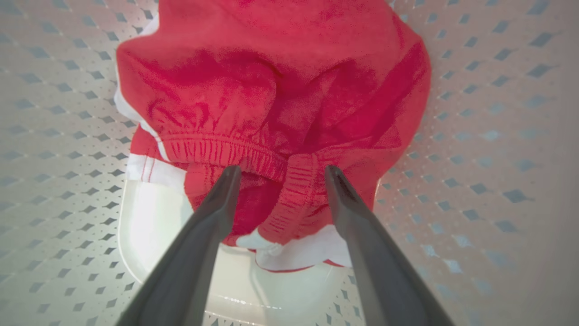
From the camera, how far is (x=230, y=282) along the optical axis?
0.595ft

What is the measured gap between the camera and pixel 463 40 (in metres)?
0.100

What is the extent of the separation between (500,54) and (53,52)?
0.213 m

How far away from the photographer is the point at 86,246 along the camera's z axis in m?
0.155

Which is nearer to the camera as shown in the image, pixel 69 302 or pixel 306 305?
pixel 69 302

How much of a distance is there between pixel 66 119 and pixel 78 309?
119 millimetres

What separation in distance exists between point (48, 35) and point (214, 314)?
0.670 feet

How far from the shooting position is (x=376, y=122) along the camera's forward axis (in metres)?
0.136

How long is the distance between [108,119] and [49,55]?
55mm

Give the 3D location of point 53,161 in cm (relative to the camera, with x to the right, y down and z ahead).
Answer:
(-14.5, 0.4, 12.8)

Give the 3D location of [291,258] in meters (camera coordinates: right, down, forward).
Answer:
(0.001, 0.065, 0.140)

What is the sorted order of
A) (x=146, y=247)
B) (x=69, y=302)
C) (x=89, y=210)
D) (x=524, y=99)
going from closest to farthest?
(x=524, y=99)
(x=69, y=302)
(x=89, y=210)
(x=146, y=247)

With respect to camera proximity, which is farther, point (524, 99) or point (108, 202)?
point (108, 202)

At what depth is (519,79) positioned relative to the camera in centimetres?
7.6

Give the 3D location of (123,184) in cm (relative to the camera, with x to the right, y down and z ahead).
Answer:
(-13.8, 2.3, 17.9)

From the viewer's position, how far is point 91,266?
0.497ft

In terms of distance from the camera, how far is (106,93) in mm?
149

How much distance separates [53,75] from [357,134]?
0.179 meters

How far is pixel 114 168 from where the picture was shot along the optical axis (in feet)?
0.559

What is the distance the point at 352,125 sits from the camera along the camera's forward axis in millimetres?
143

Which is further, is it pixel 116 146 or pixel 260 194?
pixel 116 146

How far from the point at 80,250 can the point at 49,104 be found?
0.103m

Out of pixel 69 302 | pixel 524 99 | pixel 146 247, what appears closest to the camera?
pixel 524 99
